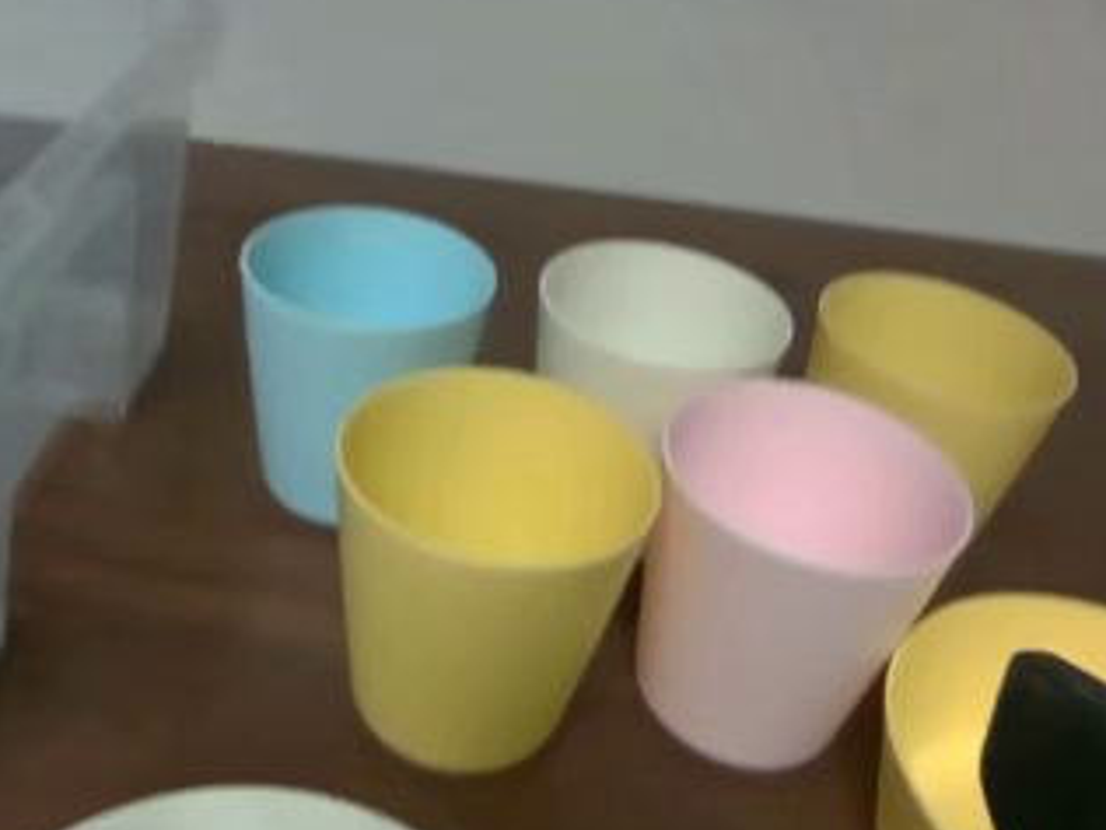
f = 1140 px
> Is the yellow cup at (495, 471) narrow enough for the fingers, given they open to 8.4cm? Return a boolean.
True
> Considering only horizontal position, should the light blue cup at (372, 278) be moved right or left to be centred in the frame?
Right
